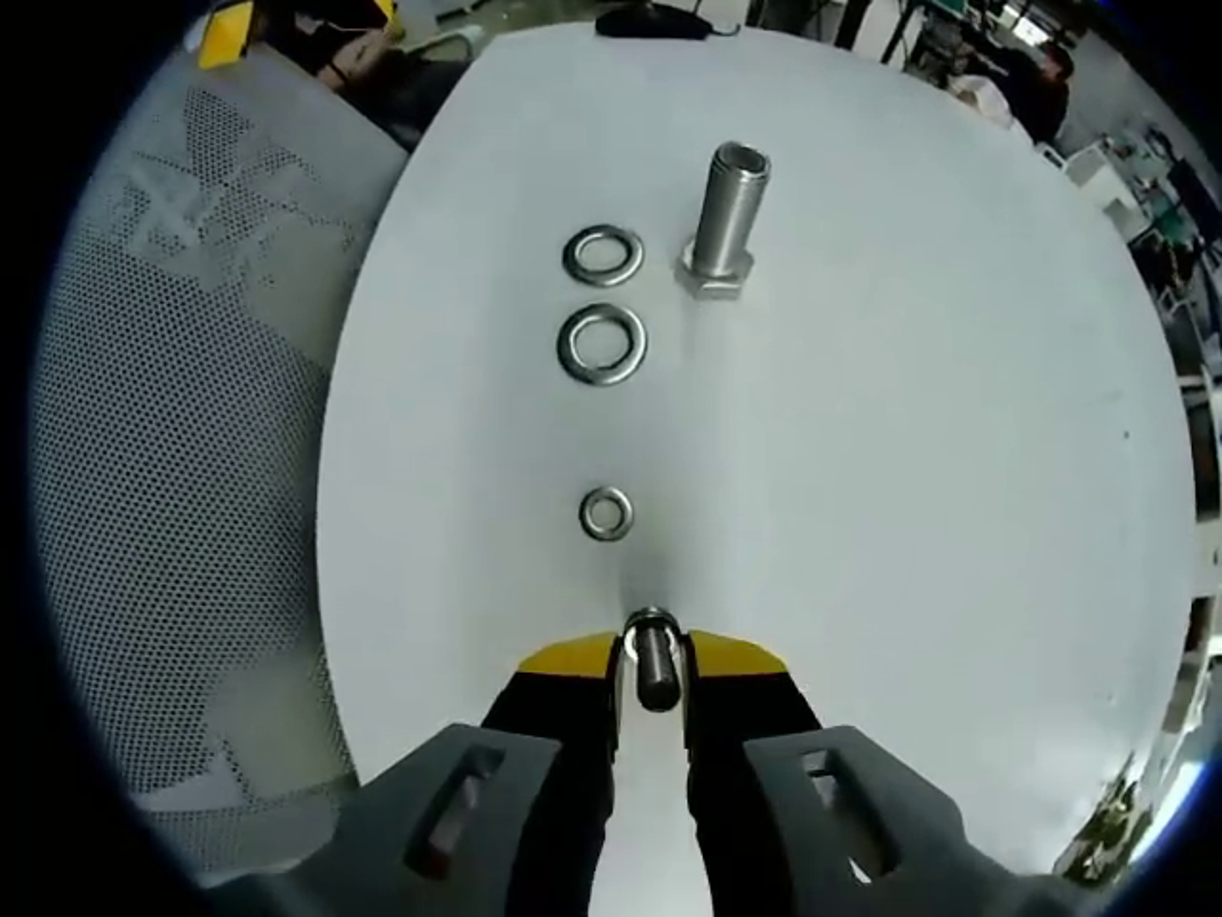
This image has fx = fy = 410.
<question>will need to grip the small washer seen at 606,512, how wide is it
A rough figure will do.</question>
<answer>Roughly 0.02 m</answer>
<question>Depth-wise, the white worktop seen at 917,497 or the big threaded stud seen at 724,216: which comes first?</question>
<answer>The big threaded stud</answer>
